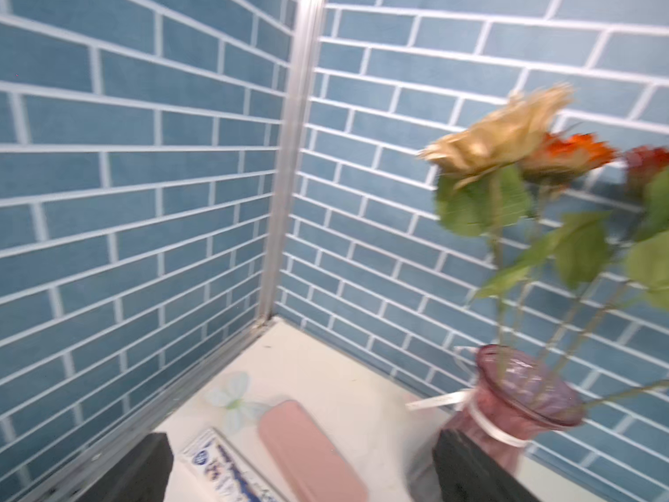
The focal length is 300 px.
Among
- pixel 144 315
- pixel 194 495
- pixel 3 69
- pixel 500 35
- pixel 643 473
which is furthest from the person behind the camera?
pixel 643 473

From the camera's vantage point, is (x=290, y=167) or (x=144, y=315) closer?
(x=144, y=315)

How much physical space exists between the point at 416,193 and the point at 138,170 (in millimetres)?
413

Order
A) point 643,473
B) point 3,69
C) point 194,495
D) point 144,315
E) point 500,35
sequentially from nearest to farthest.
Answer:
1. point 3,69
2. point 194,495
3. point 144,315
4. point 500,35
5. point 643,473

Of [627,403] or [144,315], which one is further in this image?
[627,403]

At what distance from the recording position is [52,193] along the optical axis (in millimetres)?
252

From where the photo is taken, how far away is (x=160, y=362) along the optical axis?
0.465 metres

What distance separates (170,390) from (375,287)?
0.390 m

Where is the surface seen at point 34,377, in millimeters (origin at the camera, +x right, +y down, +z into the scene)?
(-326, 128, 282)

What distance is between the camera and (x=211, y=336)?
1.882 ft

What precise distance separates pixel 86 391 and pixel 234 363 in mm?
215

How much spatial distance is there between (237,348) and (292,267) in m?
0.199

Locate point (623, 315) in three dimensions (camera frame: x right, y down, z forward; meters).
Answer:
(0.375, 0.080, 0.433)

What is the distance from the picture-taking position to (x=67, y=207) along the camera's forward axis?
0.267 metres

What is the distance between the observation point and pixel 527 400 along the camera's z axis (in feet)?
1.080

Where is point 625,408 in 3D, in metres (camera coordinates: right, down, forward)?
(0.413, 0.212, 0.467)

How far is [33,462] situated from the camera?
0.992ft

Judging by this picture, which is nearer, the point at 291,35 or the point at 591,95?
the point at 591,95

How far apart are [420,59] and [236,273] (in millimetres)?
460

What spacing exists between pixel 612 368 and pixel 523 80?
390 mm

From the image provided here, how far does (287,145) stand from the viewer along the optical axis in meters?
0.563

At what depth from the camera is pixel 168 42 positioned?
319mm

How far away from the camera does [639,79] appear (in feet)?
1.305
